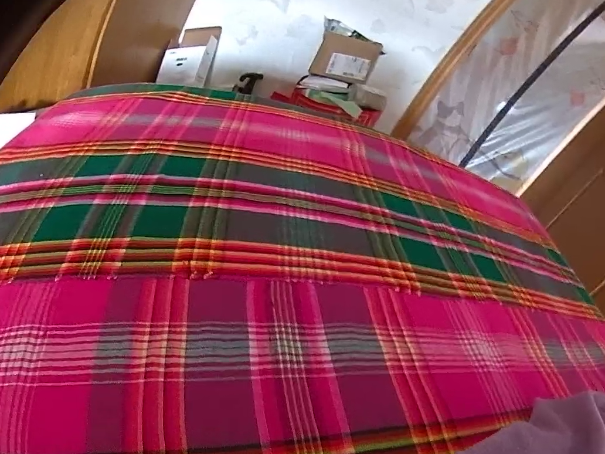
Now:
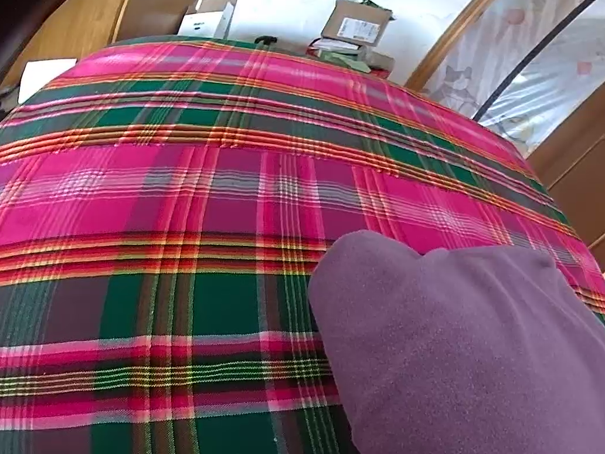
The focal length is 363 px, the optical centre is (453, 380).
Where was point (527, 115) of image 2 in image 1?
[521, 150]
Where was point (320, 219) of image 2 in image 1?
[338, 397]
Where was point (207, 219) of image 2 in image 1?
[190, 423]
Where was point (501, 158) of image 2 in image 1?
[517, 227]
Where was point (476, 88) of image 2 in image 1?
[469, 124]
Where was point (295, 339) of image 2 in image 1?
out of view
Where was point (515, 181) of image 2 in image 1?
[536, 258]
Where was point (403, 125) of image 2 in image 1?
[413, 201]
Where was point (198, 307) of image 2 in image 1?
out of view
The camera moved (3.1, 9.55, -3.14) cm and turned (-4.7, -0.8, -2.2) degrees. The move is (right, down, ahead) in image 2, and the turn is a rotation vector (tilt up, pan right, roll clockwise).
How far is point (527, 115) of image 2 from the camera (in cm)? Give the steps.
In image 1: (521, 150)
Lens distortion: too large to triangulate
Depth: about 148.3 cm
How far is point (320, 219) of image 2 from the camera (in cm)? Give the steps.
In image 1: (338, 397)
Lens distortion: too large to triangulate
Depth: about 20.5 cm
